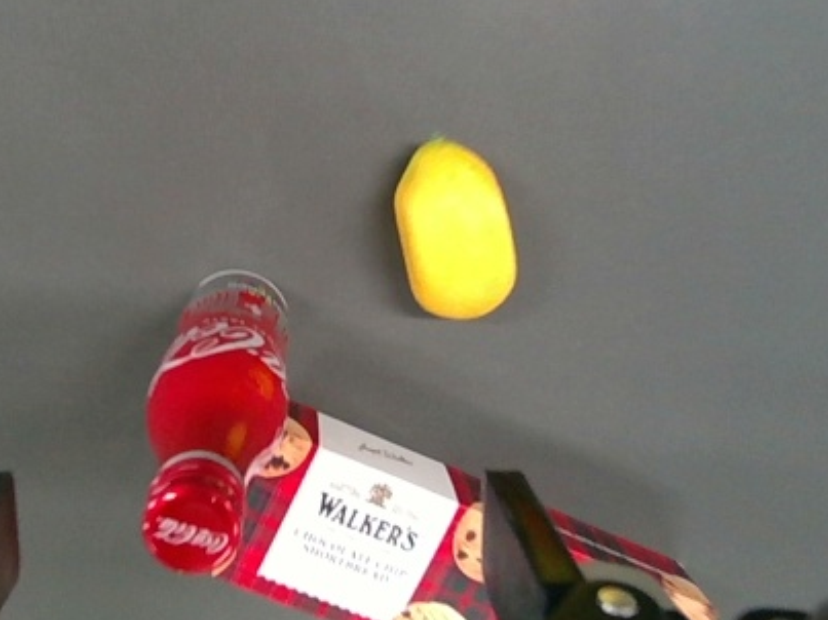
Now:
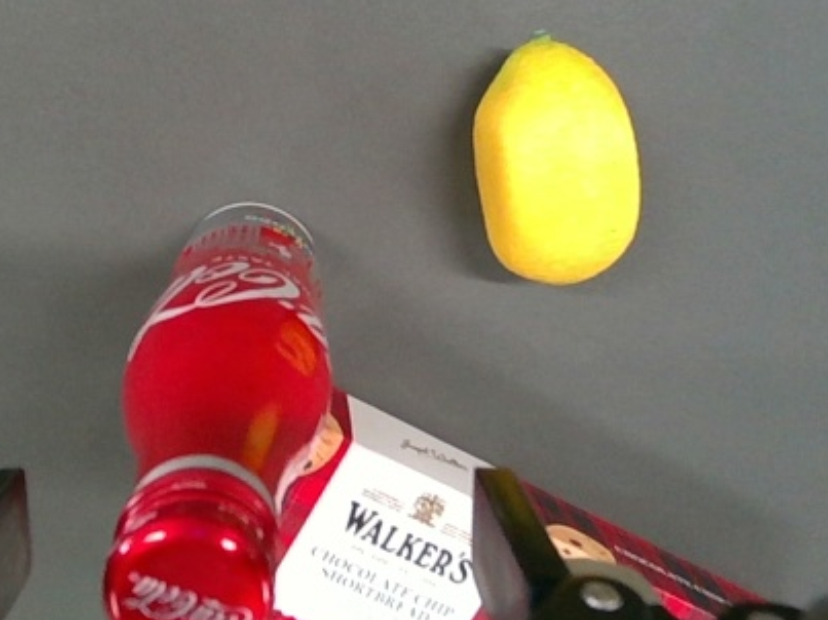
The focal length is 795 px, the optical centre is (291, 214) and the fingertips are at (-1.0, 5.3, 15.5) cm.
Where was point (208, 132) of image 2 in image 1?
[195, 217]
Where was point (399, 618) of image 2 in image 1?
[365, 581]
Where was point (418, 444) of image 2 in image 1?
[372, 446]
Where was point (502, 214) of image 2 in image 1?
[416, 270]
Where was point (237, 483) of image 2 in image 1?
[218, 466]
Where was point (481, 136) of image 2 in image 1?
[400, 213]
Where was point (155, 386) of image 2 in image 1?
[169, 412]
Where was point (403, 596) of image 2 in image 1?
[367, 563]
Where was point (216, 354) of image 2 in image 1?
[206, 390]
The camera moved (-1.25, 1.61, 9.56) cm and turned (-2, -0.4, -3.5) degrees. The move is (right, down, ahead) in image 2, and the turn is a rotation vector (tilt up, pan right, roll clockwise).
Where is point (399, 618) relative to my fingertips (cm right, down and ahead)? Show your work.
Same point in image 1: (365, 581)
Lens distortion: small
Corrected for the turn = (365, 581) rotated by (2, 0.4, 3.5) degrees = (348, 552)
Parallax in y = 552 − 618 = -66 px
Pixels from centre = 552 − 214 = 338 px
Depth = (focal length × move down − pixels from centre × move ahead) / parallax = (795 × 1.61 − 338 × 9.56) / (-66) = (1279.95 − 3231.28) / (-66) = -1951.33 / (-66) = 29.6 cm
Right of the camera ≈ 4.1 cm
Down from the camera ≈ 15.3 cm
From the fingertips = (right, down, depth) − fingertips = (4.1, 15.3, 29.6) − (-1.0, 5.3, 15.5) = (5.1, 10.0, 14.1) cm
Between the fingers? no
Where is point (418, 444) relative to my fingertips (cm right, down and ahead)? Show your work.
Same point in image 1: (372, 446)
Lens distortion: small
Corrected for the turn = (372, 446) rotated by (2, 0.4, 3.5) degrees = (363, 421)
Parallax in x = 363 − 418 = -55 px
Pixels from centre = 363 − 291 = 72 px
Depth = (focal length × move right − pixels from centre × move ahead) / parallax = (795 × (-1.25) − 72 × 9.56) / (-55) = (-993.75 − 688.32) / (-55) = -1682.07 / (-55) = 30.6 cm
Right of the camera = (x − centre x) × depth / focal length = (418 − 291) × 30.6 / 795 = 4.9 cm
Down from the camera = (y − centre y) × depth / focal length = (444 − 214) × 30.6 / 795 = 8.9 cm
From the fingertips = (right, down, depth) − fingertips = (4.9, 8.9, 30.6) − (-1.0, 5.3, 15.5) = (5.9, 3.6, 15.1) cm
Between the fingers? no
